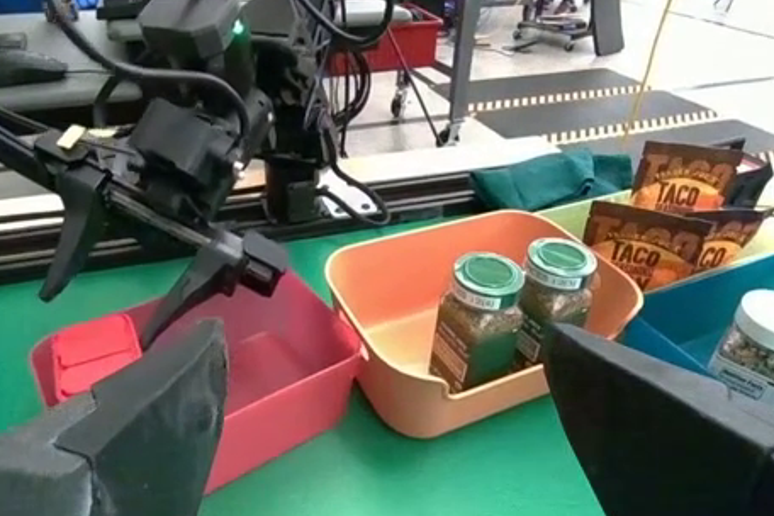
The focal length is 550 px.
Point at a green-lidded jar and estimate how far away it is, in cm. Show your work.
Location: (474, 350)
Edges: (439, 317), (516, 329)
Apparent size = √((516 - 439)² + (329 - 317)²) = 78 px
Physical size ≈ 4.9 cm
Distance from the camera = focal length · physical size / apparent size = 550 · 4.9 / 78 = 34.6 cm
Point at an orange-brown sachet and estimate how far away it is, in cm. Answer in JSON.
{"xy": [644, 238], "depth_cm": 40.6}
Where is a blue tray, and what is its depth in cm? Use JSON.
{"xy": [689, 306], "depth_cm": 42.4}
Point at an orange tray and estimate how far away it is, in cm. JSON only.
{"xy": [387, 274], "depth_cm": 44.5}
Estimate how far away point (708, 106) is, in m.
3.34
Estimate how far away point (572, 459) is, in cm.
36.1
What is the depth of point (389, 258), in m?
0.44
